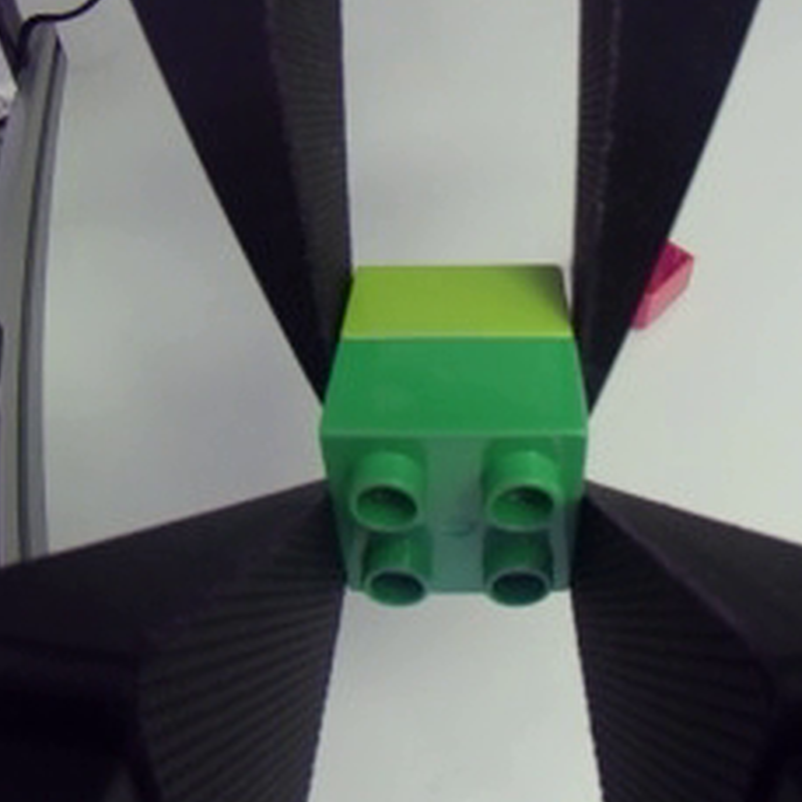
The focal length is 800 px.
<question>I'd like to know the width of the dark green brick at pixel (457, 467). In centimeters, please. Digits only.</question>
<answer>3.1</answer>
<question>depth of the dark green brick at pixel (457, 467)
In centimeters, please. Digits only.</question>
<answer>9.2</answer>
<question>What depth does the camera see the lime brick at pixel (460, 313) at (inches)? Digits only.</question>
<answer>4.3</answer>
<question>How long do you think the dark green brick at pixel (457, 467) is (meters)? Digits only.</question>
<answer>0.047</answer>
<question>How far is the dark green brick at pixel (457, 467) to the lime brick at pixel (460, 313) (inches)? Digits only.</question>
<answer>1.0</answer>
